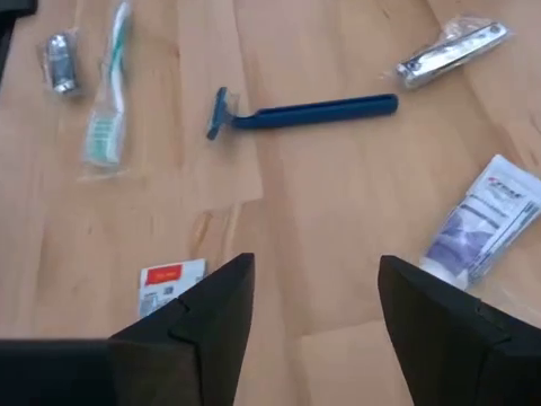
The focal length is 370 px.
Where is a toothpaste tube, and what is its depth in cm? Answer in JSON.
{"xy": [487, 220], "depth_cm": 17.0}
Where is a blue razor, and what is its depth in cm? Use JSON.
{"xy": [304, 111], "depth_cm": 22.3}
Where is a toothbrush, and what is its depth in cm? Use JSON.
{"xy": [107, 96], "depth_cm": 26.2}
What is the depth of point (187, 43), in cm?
27.6
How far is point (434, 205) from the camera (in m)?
0.19
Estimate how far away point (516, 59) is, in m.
0.23
